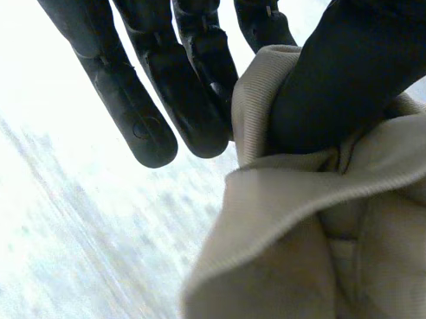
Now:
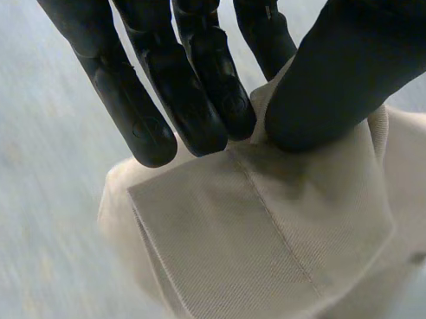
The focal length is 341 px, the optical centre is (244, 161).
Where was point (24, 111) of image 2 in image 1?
out of view
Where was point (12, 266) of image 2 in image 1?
out of view
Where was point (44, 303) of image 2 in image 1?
out of view
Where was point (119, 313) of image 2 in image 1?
out of view
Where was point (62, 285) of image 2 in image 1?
out of view
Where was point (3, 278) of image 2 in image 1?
out of view
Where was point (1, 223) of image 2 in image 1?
out of view
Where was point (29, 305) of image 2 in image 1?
out of view
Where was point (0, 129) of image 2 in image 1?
out of view
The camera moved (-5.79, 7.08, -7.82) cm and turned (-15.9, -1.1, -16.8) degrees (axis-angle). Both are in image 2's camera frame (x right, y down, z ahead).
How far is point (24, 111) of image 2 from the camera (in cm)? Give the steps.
Match in image 1: out of view, so can't triangulate
Estimated depth ≈ 57.3 cm
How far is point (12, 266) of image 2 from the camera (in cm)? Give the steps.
Match in image 1: out of view, so can't triangulate
Estimated depth ≈ 54.6 cm
